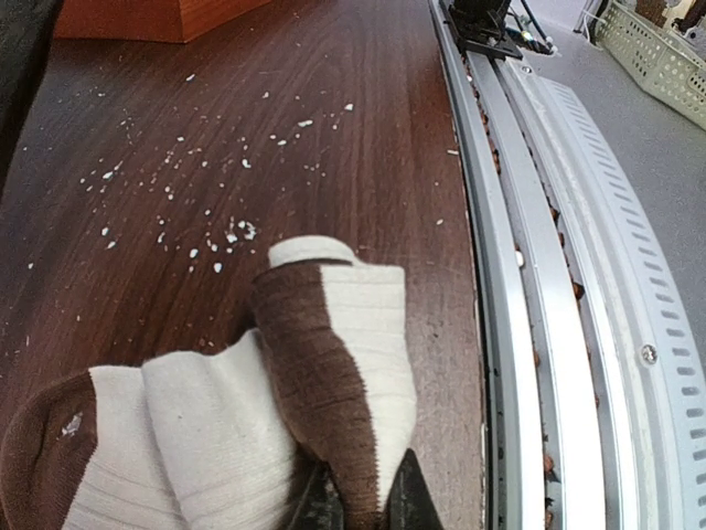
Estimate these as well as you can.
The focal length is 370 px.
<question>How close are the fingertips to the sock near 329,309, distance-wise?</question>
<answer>0.045 m, roughly.</answer>
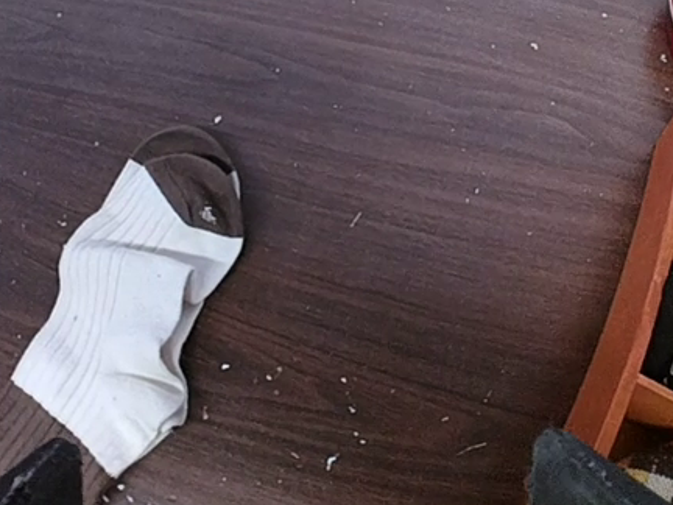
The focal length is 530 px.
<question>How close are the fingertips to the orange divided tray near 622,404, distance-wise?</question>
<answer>0.149 m, roughly.</answer>
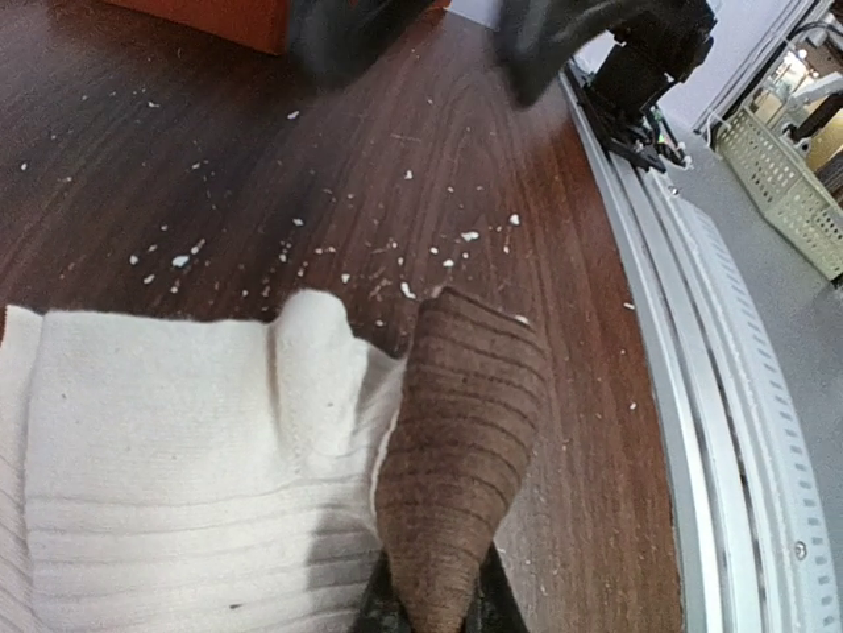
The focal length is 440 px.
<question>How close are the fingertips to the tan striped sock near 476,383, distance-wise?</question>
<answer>0.042 m, roughly.</answer>
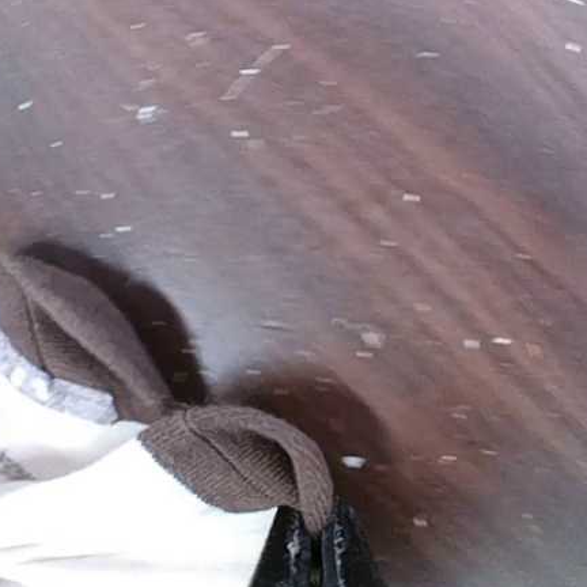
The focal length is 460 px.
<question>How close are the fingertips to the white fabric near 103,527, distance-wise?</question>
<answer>0.050 m, roughly.</answer>
